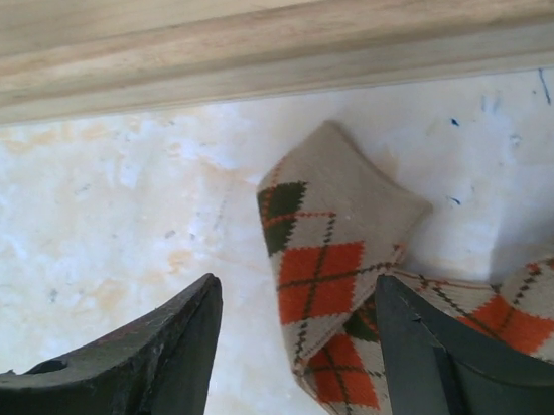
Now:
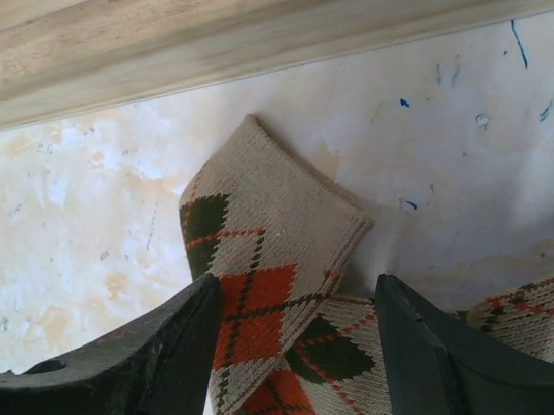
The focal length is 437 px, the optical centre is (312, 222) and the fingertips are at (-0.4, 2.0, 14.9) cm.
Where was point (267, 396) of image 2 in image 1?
[323, 356]
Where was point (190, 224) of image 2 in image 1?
[271, 204]
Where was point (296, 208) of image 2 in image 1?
[364, 197]
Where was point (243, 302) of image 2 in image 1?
[319, 269]
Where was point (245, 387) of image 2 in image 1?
[321, 337]
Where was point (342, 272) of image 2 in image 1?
[407, 247]
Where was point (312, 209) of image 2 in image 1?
[378, 199]
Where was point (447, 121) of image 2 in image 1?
[488, 138]
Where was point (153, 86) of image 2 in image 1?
[242, 90]
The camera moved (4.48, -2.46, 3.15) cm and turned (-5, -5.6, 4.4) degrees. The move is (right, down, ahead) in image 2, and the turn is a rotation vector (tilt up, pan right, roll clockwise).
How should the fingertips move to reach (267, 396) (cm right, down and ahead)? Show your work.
In image 1: (323, 356)
Lens distortion: small
Without the rotation = (323, 356) rotated by (5, 5.6, -4.4) degrees = (374, 313)
Shift in x = 374 - 267 = 107 px
Pixels from centre = 374 - 312 = 62 px
Depth = (focal length * move right - pixels from centre * move ahead) / shift = (437 * 4.48 - 62 * 3.15) / 107 = (1957.76 - 195.3) / 107 = 1762.46 / 107 = 16.5 cm
Right of the camera = (x - centre x) * depth / focal length = (267 - 312) * 16.5 / 437 = -1.7 cm
Down from the camera = (y - centre y) * depth / focal length = (396 - 222) * 16.5 / 437 = 6.6 cm
From the fingertips = (right, down, depth) - fingertips = (-1.7, 6.6, 16.5) - (-0.4, 2.0, 14.9) = (-1.3, 4.6, 1.6) cm
Between the fingers? no
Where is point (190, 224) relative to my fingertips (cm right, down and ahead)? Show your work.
In image 1: (271, 204)
Lens distortion: small
Without the rotation = (271, 204) rotated by (5, 5.6, -4.4) degrees = (311, 167)
Shift in x = 311 - 190 = 121 px
Pixels from centre = 311 - 312 = -1 px
Depth = (focal length * move right - pixels from centre * move ahead) / shift = (437 * 4.48 - (-1) * 3.15) / 121 = (1957.76 - (-3.15)) / 121 = 1960.91 / 121 = 16.2 cm
Right of the camera = (x - centre x) * depth / focal length = (190 - 312) * 16.2 / 437 = -4.5 cm
Down from the camera = (y - centre y) * depth / focal length = (224 - 222) * 16.2 / 437 = 0.1 cm
From the fingertips = (right, down, depth) - fingertips = (-4.5, 0.1, 16.2) - (-0.4, 2.0, 14.9) = (-4.1, -1.9, 1.3) cm
Between the fingers? no
